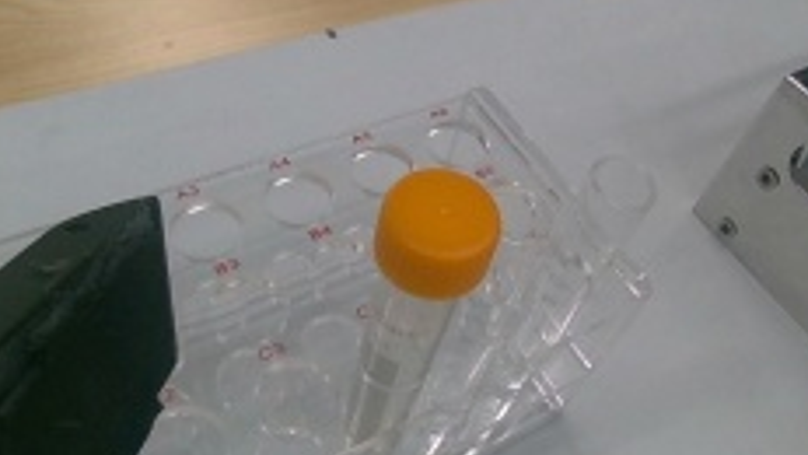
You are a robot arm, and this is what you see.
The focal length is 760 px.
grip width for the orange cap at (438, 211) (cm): 2.0
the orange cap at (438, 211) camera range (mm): 127
